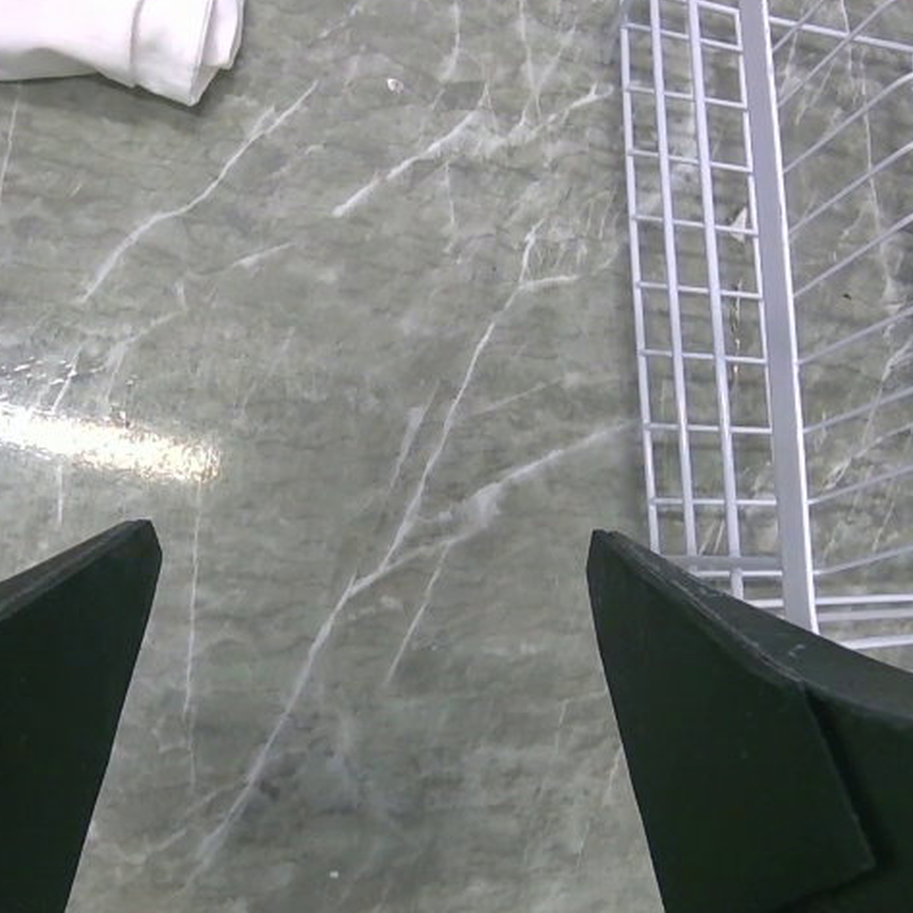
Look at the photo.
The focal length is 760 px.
Could you work out how far sideways the hand must move to line up with the white cloth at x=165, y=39? Give it in centimetres. Answer in JSON. Use signs: + is right.
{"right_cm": -7.8}
The dish rack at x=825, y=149 within 30 centimeters of the fingers' ends? Answer in JSON.
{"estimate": false}
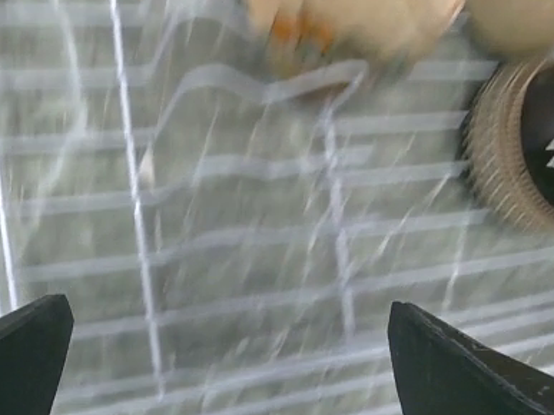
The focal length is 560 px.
The dish rack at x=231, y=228 within 9 centimeters of the fingers' ends? Answer in JSON.
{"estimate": false}
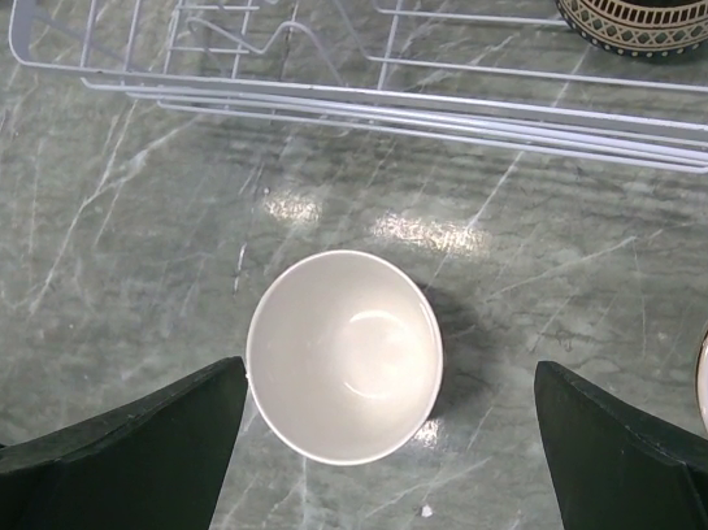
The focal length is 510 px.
The dark bowl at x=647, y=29 within 10 centimeters of the fingers' ends? Answer in JSON.
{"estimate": false}
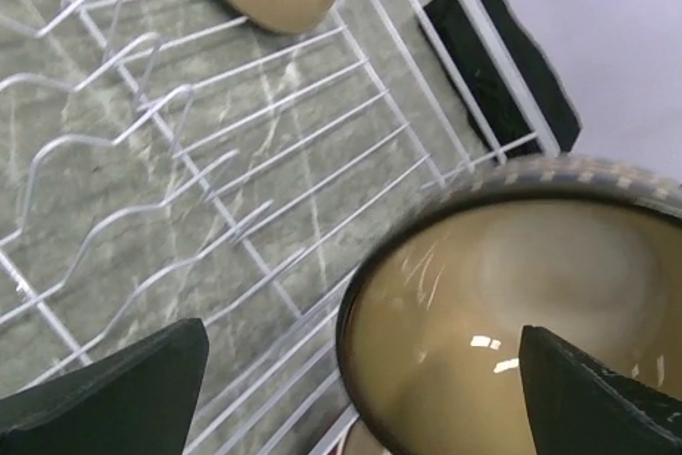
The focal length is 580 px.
The rack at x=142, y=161 within 46 centimeters of the fingers' ends? Answer in JSON.
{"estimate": true}
